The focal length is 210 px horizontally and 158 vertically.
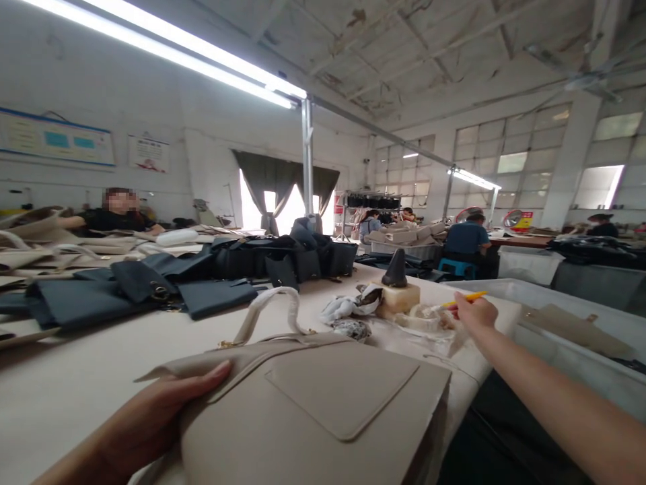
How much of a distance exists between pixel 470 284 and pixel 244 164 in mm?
7369

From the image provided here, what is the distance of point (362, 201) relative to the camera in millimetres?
6732

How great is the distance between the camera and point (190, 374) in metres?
0.226

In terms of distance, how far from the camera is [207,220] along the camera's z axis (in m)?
4.923

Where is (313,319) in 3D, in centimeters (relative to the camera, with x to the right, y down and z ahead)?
(-2.2, 27.6, 58.3)

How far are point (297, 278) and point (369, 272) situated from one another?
367 millimetres

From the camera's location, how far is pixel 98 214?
84.67 inches

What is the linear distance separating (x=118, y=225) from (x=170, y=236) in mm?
1075

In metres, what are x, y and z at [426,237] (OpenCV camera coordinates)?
(1.530, -0.101, 2.992)

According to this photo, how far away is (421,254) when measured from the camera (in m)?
3.053

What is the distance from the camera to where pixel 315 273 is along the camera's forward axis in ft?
2.890

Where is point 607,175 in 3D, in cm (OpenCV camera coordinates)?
(989.7, -311.4, 641.2)

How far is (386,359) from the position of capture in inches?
10.95

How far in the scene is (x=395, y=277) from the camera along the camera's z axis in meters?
0.548

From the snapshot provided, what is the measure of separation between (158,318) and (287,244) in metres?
0.458

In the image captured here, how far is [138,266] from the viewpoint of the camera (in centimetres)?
73.3

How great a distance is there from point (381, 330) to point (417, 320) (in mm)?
90

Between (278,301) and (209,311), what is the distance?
21.3 cm
